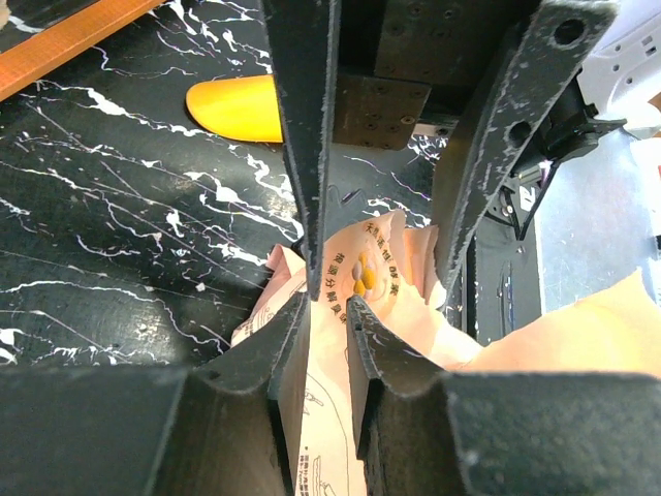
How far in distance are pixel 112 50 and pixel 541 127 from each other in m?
0.44

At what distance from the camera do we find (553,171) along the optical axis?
51.6 centimetres

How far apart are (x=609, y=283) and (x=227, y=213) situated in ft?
1.98

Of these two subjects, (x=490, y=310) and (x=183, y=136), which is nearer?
(x=183, y=136)

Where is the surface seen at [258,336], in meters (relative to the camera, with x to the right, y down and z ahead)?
(-0.018, 0.021, 0.101)

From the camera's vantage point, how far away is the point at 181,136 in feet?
1.07

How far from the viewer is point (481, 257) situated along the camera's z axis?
0.48 meters

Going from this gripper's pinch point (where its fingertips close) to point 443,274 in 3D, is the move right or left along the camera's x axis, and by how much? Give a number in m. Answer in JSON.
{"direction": "right", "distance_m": 0.046}

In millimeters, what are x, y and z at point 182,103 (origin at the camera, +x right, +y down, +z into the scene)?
(-125, -124, 335)

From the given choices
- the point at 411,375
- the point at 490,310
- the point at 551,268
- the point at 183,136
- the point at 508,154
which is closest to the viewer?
the point at 411,375

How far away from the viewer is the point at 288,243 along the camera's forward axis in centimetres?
35.3

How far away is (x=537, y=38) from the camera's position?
0.364 ft

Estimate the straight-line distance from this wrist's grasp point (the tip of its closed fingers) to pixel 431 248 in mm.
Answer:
52

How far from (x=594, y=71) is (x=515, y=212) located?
183mm

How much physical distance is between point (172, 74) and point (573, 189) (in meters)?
0.61

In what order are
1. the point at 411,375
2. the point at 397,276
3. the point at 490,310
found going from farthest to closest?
the point at 490,310 → the point at 397,276 → the point at 411,375

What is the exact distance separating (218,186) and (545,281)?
0.44 meters

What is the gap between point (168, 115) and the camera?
325 mm

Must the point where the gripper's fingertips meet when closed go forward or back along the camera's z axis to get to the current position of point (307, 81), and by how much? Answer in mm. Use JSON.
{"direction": "back", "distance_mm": 21}

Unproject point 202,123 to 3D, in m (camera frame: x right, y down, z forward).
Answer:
(-0.108, -0.107, 0.336)

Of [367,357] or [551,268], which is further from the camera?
[551,268]

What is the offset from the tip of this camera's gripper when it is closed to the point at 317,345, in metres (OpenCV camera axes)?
(-0.005, 0.025, 0.040)

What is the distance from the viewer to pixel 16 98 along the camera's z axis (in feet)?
0.89

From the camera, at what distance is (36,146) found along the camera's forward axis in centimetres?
27.1

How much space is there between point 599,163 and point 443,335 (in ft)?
2.42

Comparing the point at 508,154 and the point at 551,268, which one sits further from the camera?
the point at 551,268

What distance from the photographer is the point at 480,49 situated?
133mm
